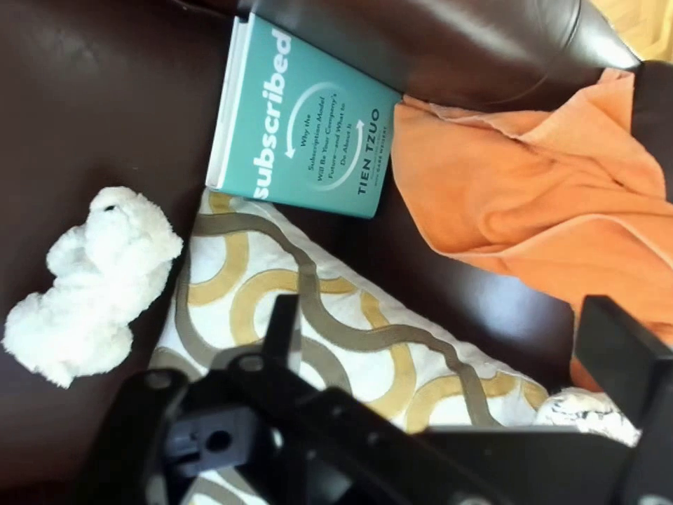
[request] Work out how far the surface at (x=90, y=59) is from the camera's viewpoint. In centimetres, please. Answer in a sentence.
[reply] Looking through the camera, the surface at (x=90, y=59) is about 42.3 centimetres away.
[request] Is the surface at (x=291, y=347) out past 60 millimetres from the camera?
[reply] yes
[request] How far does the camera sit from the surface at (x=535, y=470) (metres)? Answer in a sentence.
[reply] In camera coordinates, the surface at (x=535, y=470) has a depth of 0.086 metres.
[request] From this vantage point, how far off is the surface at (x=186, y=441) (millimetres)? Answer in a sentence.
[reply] Seen from the camera, the surface at (x=186, y=441) lies at a depth of 111 millimetres.
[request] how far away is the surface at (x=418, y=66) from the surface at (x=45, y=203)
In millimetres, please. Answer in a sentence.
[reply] Going straight from the surface at (x=45, y=203) to the surface at (x=418, y=66) covers 350 millimetres.
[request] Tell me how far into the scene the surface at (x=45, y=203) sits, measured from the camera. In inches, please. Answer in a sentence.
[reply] From the viewpoint of this photo, the surface at (x=45, y=203) is 17.3 inches away.
